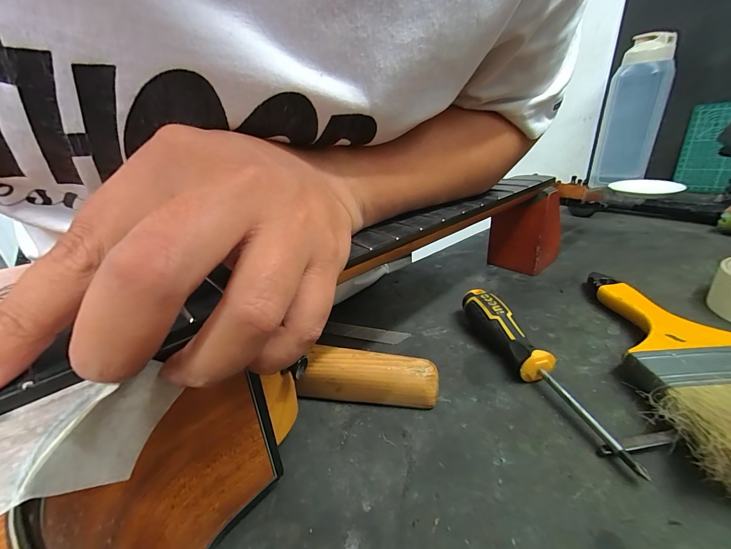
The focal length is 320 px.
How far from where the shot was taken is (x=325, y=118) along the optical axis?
0.482 ft

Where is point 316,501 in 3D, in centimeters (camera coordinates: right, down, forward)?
(-2.6, 12.0, 16.6)

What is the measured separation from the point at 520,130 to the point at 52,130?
27.4cm

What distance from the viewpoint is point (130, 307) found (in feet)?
0.231

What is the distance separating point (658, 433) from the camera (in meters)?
0.174

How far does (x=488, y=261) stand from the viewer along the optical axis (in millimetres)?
405

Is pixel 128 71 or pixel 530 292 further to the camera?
pixel 530 292

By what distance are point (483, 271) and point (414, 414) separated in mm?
236

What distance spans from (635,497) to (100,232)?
9.86 inches

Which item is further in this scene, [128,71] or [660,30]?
[660,30]

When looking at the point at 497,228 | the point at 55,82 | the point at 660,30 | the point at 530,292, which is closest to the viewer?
the point at 55,82

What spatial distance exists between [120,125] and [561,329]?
1.069 ft

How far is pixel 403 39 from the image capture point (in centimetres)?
13.9

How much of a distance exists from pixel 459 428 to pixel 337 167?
172mm

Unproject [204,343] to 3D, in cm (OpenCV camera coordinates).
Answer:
(-4.5, 1.9, 8.8)

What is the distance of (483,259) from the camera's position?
0.414 meters

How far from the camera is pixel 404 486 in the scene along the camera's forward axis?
0.558 feet

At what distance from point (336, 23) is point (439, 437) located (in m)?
0.220

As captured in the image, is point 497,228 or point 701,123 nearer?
point 497,228

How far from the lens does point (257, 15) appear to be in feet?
0.415

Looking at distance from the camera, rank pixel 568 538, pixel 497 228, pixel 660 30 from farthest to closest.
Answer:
pixel 660 30 > pixel 497 228 > pixel 568 538

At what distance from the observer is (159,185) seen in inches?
3.80

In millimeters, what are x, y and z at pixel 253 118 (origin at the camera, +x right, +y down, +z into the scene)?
(-48, -67, 137)
